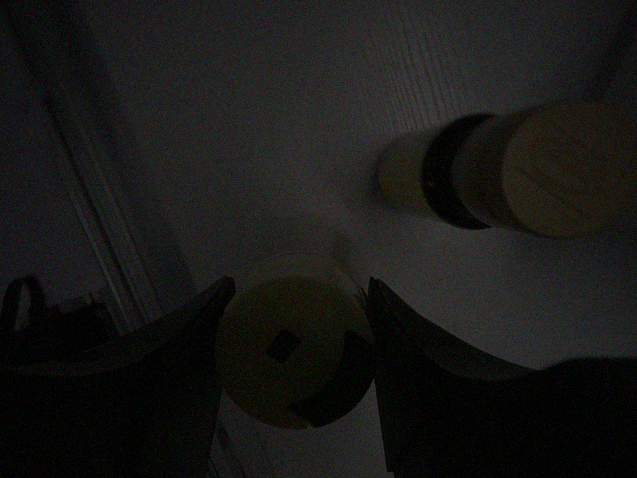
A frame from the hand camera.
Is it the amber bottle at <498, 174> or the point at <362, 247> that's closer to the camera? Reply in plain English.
In the depth comparison of the amber bottle at <498, 174> and the point at <362, 247>, the closer one is the amber bottle at <498, 174>.
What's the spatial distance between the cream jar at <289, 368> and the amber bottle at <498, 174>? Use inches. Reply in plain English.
The estimated distance from the amber bottle at <498, 174> to the cream jar at <289, 368> is 2.9 inches.
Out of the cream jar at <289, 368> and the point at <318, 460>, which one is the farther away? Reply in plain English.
Checking the cream jar at <289, 368> against the point at <318, 460>, the farther from the camera turns out to be the point at <318, 460>.
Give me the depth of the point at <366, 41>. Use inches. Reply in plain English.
The estimated depth of the point at <366, 41> from the camera is 8.3 inches.
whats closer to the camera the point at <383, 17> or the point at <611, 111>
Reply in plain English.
Of the two, the point at <383, 17> and the point at <611, 111>, the one nearest the camera is the point at <611, 111>.
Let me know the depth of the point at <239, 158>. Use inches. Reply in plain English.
By my estimate, the point at <239, 158> is 8.8 inches from the camera.
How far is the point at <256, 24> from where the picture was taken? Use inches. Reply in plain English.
The range from the camera to the point at <256, 24> is 8.3 inches.
